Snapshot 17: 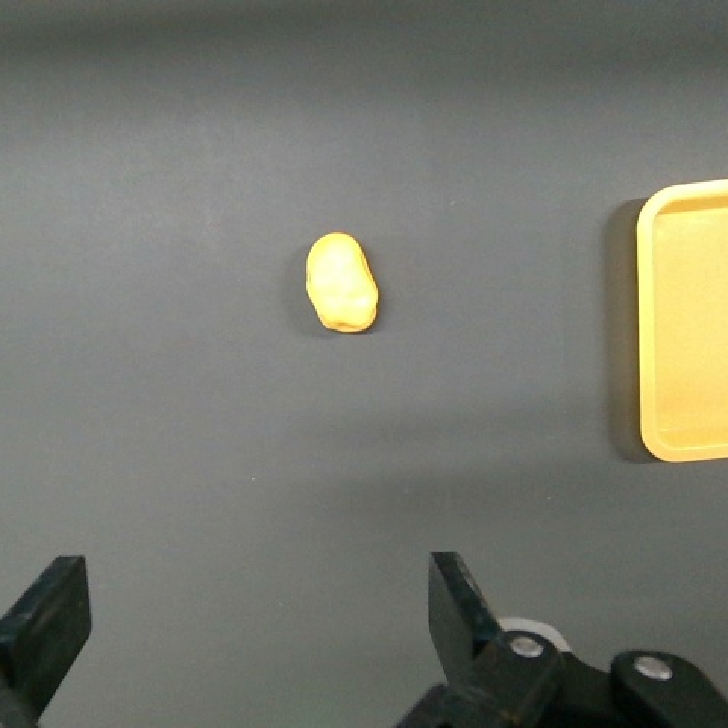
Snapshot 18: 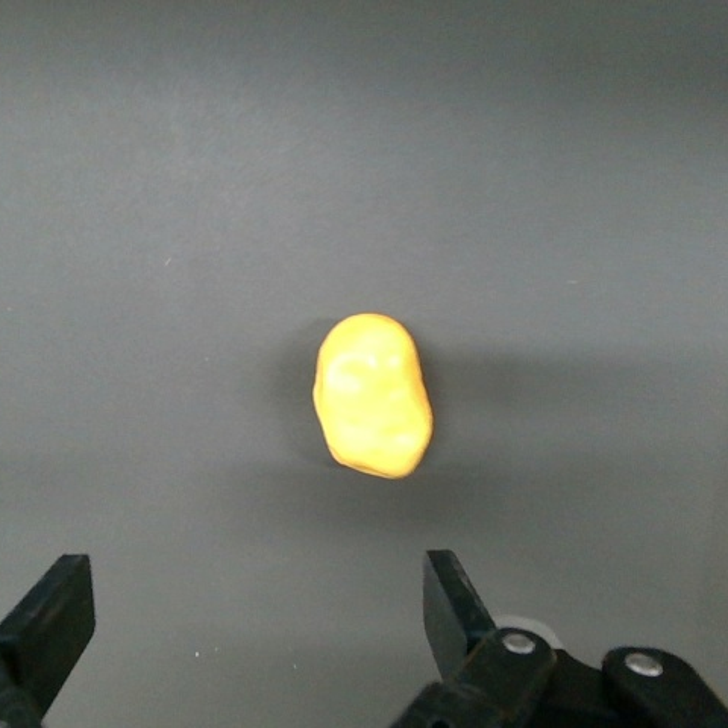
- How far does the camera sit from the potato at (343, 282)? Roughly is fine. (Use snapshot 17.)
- 21 inches
